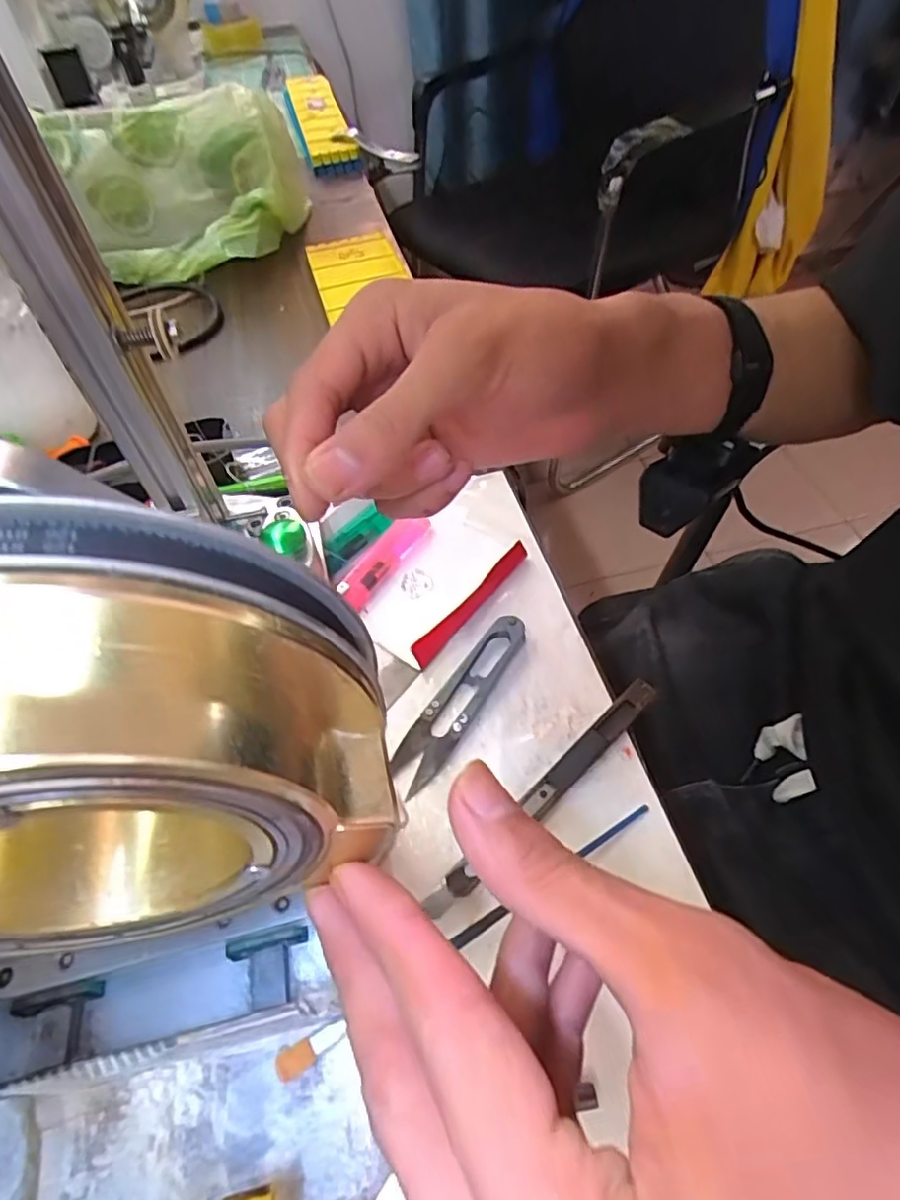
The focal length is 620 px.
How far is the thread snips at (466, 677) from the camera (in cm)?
30.0
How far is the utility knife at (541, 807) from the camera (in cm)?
26.8
